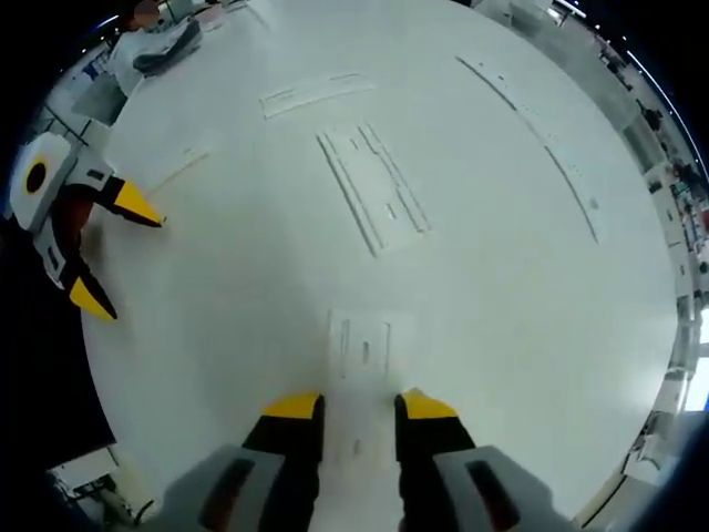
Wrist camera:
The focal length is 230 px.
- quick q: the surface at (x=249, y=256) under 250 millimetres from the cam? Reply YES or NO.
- YES
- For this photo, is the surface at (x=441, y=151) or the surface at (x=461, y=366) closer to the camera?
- the surface at (x=461, y=366)
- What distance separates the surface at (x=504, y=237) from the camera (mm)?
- 134 millimetres
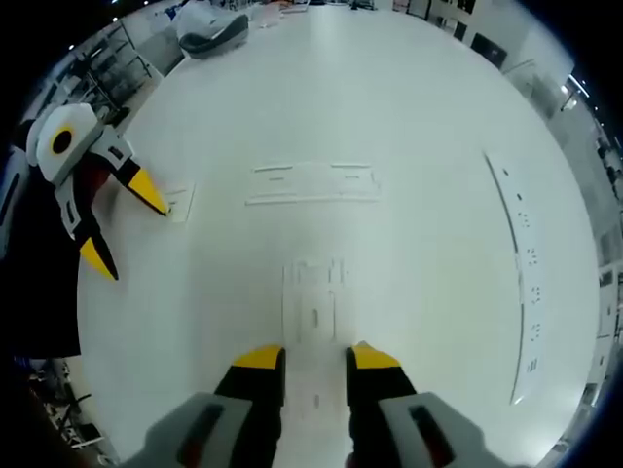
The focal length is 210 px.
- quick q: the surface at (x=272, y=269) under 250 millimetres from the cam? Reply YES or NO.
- YES
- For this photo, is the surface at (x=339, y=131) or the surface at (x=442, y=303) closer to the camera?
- the surface at (x=442, y=303)
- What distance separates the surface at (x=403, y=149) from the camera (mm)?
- 161 millimetres
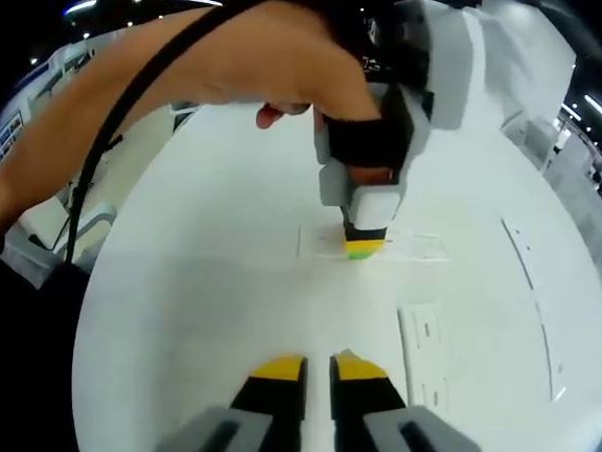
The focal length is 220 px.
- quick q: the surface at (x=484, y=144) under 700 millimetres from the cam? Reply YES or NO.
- YES
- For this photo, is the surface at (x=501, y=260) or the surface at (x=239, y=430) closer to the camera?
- the surface at (x=239, y=430)
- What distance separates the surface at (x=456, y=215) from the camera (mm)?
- 227 millimetres
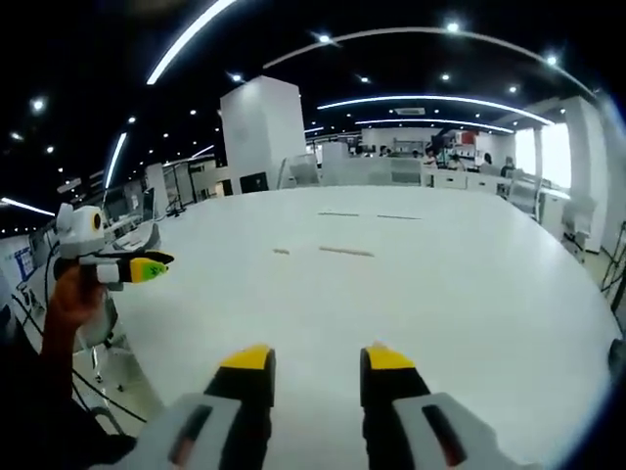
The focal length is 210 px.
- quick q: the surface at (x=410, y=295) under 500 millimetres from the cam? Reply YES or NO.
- YES
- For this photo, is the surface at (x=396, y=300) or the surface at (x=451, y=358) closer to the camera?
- the surface at (x=451, y=358)
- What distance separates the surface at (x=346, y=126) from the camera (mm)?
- 5019 millimetres
